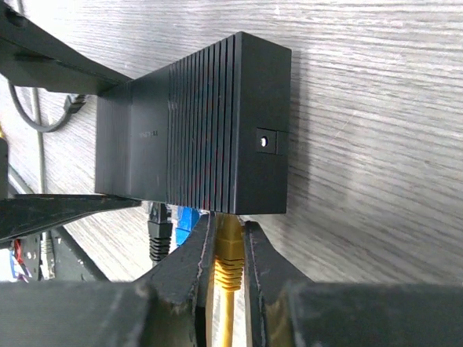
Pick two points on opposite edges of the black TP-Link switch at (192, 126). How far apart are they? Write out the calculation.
True size ≈ 6.3 cm
Edge pixels: (190, 206), (195, 52)
Size in pixels = √((195 − 190)² + (206 − 52)²) = 154 px
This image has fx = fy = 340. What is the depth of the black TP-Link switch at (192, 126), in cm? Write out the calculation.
Depth = focal length × true size / size in pixels = 340 × 6.3 / 154 = 13.9 cm
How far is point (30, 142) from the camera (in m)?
0.416
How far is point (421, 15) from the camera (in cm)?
11.2
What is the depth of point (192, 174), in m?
0.140
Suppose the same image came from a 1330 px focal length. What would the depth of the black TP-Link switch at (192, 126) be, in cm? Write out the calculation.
Depth = focal length × true size / size in pixels = 1330 × 6.3 / 154 = 54.4 cm
